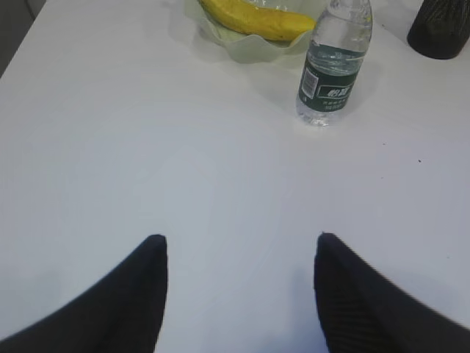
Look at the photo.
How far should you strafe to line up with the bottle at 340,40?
Right by 0.100 metres.
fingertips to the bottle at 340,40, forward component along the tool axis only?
0.280 metres.
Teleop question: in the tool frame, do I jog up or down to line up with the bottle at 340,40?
Up.
